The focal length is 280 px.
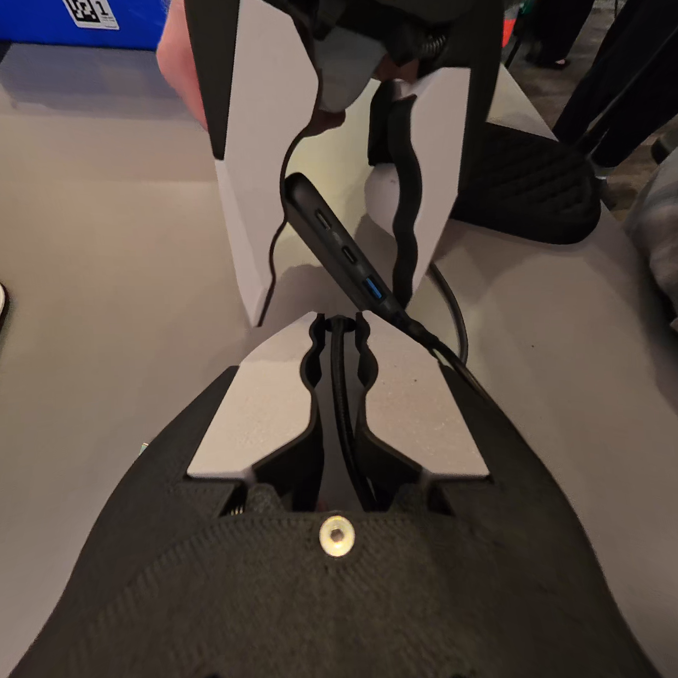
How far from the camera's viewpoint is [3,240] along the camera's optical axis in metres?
0.202

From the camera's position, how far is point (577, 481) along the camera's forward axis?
171 mm

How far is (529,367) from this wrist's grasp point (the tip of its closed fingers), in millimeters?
148

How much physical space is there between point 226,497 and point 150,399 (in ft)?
0.461

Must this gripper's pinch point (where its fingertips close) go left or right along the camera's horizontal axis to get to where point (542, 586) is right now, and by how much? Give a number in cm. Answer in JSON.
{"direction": "right", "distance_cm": 3.1}

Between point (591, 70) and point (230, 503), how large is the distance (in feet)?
5.510

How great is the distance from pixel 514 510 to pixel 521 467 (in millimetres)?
11

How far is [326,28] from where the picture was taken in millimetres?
86

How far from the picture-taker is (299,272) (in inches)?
8.43

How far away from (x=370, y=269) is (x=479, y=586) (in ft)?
0.343

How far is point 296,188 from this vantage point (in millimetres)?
108

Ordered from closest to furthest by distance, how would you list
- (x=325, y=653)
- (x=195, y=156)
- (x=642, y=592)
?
(x=325, y=653)
(x=642, y=592)
(x=195, y=156)

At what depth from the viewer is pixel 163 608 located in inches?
1.63

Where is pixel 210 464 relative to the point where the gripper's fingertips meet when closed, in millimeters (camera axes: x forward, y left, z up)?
(-78, 30, -39)

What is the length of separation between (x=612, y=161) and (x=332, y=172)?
1.472 m

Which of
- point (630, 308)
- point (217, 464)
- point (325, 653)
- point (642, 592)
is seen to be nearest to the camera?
point (325, 653)

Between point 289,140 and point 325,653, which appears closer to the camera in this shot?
point 325,653

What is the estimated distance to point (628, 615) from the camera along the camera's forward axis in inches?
5.75

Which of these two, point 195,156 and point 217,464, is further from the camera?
point 195,156

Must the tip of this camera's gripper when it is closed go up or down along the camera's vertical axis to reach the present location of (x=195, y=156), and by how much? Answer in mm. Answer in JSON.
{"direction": "up", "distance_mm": 152}

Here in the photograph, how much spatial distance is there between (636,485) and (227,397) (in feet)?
0.796

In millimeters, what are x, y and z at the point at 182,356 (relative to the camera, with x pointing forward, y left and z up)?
(180, 99, -11)

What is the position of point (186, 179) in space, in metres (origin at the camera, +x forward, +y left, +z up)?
(0.242, 0.130, 0.136)

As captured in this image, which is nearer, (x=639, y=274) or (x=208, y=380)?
(x=208, y=380)

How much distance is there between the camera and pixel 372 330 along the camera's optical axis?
11.0 cm

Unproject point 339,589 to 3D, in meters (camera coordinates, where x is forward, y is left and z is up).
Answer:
(0.043, 0.000, -0.038)

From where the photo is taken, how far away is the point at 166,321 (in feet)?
0.619
